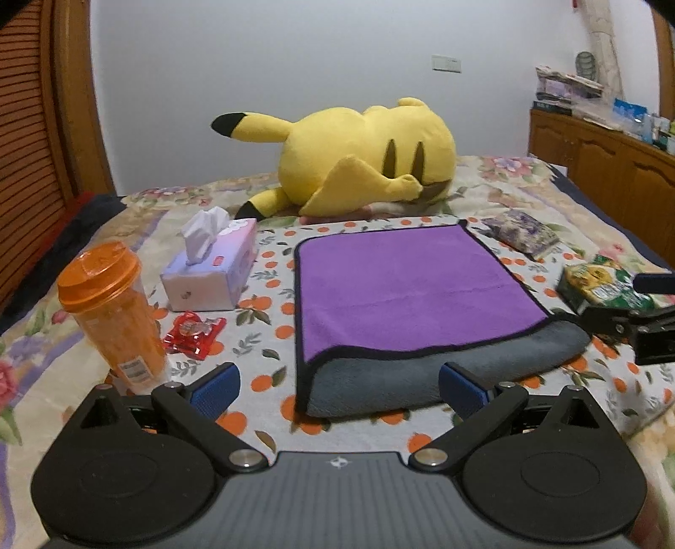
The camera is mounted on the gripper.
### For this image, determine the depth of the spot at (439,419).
roughly 23.0 cm

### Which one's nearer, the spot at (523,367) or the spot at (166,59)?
the spot at (523,367)

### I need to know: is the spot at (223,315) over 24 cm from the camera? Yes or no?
yes

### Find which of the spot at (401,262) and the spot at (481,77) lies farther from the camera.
the spot at (481,77)

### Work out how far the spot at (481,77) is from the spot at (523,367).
roughly 180.5 cm

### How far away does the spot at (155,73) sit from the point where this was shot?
roughly 114.9 cm

